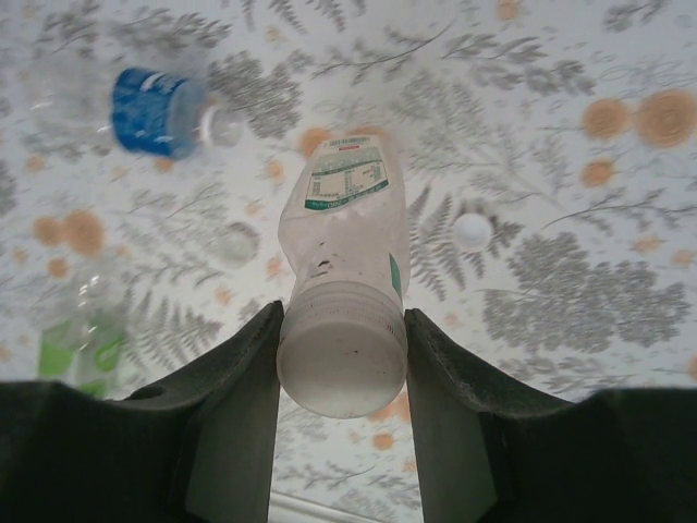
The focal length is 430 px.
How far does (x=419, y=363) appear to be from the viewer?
11.5cm

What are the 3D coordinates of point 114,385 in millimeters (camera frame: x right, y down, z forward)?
(-257, 137, 463)

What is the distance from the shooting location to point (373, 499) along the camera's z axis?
445 millimetres

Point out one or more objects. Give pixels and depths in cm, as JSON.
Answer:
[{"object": "white bottle cap", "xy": [471, 230], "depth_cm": 34.8}, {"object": "slim bottle", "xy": [346, 235], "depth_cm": 16.6}]

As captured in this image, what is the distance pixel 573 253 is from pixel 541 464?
1.073 feet

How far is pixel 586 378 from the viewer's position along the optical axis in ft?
1.195

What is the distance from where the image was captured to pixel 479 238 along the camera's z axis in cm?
34.8

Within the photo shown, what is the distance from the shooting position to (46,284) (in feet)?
1.470

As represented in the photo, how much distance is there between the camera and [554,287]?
13.69 inches

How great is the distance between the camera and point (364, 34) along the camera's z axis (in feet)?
1.057

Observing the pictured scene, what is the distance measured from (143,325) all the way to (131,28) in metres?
0.275

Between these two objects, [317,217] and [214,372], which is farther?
[317,217]

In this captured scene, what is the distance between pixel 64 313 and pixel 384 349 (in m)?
0.457

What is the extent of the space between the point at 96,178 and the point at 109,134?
4.5 centimetres

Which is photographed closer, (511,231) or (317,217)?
(317,217)

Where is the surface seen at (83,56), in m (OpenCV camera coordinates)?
(-0.233, -0.177, 0.369)

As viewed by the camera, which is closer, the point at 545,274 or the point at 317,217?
the point at 317,217

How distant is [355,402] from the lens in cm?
13.4
